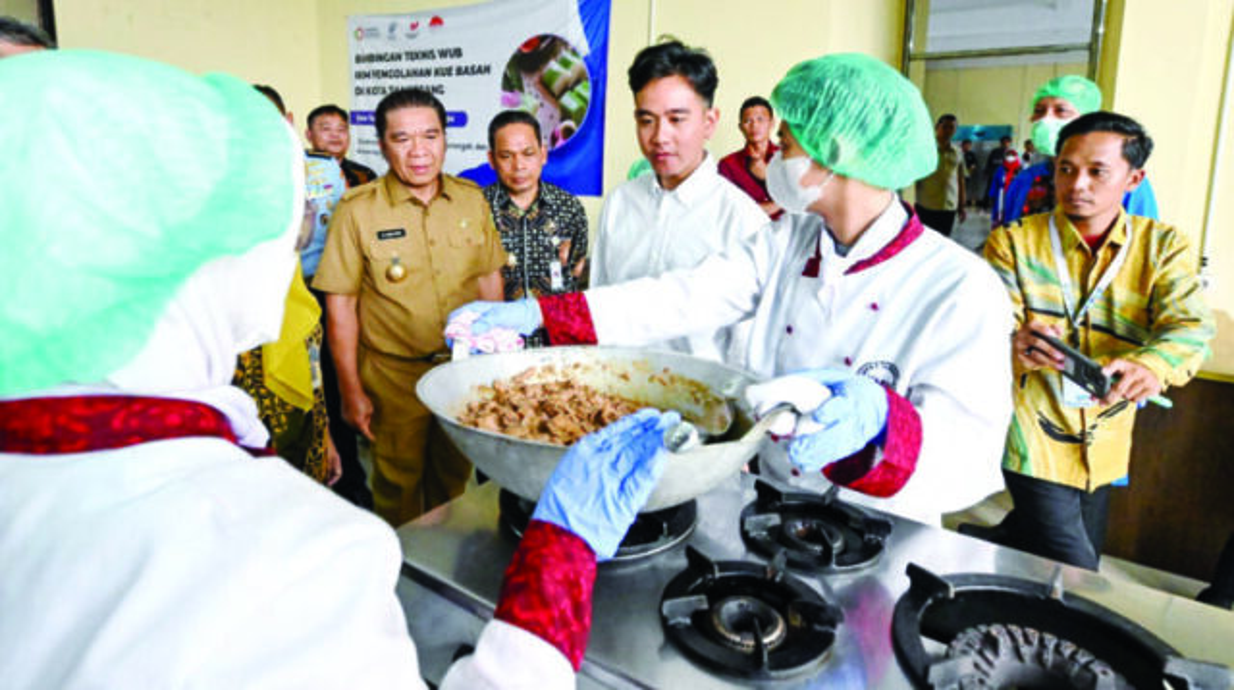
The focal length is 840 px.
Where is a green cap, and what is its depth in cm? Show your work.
Location: (858, 120)
Edge pixels: (785, 76), (936, 164)
Size in the image = √((936 − 785)² + (164 − 76)²) = 175 px
Actual size ≈ 26.3 cm
Distance from the camera = focal length × actual size ÷ size in the image = 840 × 26.3 ÷ 175 = 126.2 cm
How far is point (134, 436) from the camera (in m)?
0.68
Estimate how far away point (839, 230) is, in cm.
134.2
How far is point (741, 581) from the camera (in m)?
0.99
